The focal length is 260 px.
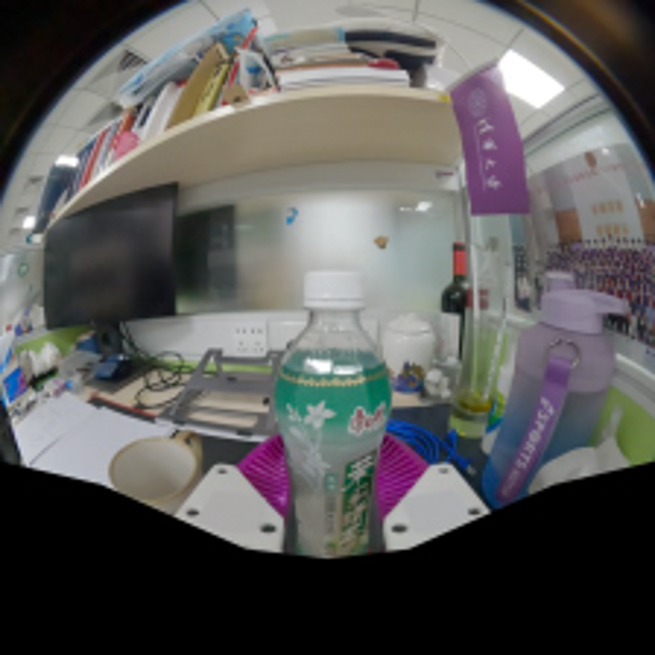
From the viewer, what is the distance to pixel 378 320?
51.1cm

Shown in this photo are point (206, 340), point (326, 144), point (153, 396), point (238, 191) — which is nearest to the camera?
point (326, 144)

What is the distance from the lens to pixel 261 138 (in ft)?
1.107

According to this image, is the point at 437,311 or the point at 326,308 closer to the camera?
the point at 326,308

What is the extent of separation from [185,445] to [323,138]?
481 mm

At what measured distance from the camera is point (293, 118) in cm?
28.5

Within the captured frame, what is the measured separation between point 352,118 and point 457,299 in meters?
0.360

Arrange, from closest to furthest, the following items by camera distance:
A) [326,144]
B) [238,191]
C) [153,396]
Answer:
[326,144] → [153,396] → [238,191]

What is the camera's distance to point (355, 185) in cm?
47.7

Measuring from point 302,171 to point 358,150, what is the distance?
0.131 meters

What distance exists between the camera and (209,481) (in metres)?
0.081

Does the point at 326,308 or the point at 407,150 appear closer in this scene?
the point at 326,308

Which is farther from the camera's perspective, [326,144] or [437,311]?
[437,311]

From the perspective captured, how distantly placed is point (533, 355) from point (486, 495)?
0.515 feet

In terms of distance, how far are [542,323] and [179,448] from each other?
0.319 m

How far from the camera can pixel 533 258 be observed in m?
0.247

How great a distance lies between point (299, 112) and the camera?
0.887 ft

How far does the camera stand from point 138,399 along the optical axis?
395mm

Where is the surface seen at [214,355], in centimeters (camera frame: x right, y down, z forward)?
(-23.0, 5.8, 48.1)

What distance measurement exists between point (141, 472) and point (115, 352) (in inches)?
22.75

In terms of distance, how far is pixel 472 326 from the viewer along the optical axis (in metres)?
0.338

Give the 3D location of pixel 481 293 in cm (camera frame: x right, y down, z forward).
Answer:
(21.4, -4.6, 31.1)

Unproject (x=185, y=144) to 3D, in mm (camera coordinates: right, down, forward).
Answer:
(-242, -309, 294)
